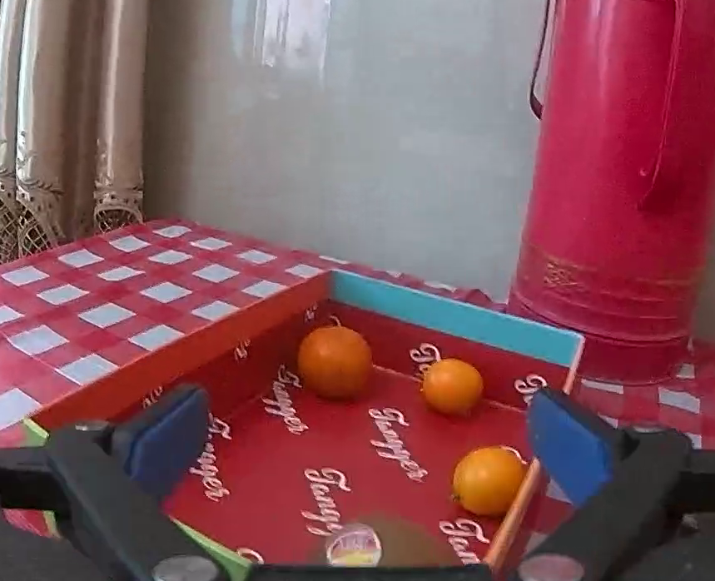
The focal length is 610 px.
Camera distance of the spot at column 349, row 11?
Maybe 0.571 m.
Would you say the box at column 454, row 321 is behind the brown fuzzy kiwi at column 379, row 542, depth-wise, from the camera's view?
Yes
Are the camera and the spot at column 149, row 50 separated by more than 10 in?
Yes
